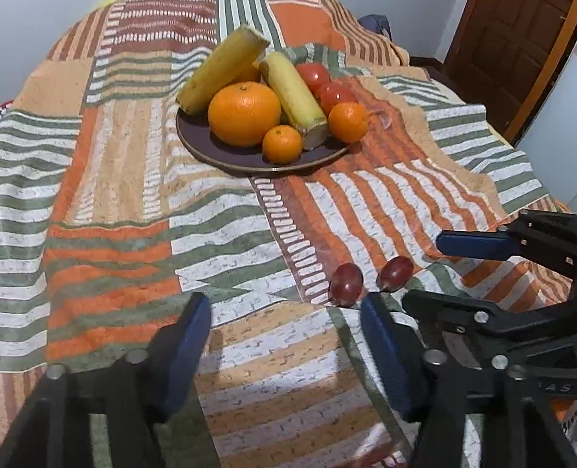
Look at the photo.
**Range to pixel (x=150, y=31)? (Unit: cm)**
34.5 cm

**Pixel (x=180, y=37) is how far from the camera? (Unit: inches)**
14.5 in

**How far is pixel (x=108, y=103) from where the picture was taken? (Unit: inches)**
11.6 in

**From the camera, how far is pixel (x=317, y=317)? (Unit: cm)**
16.7 cm

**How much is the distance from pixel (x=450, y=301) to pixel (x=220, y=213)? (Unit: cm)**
16.5 cm

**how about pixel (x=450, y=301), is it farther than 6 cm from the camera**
Yes

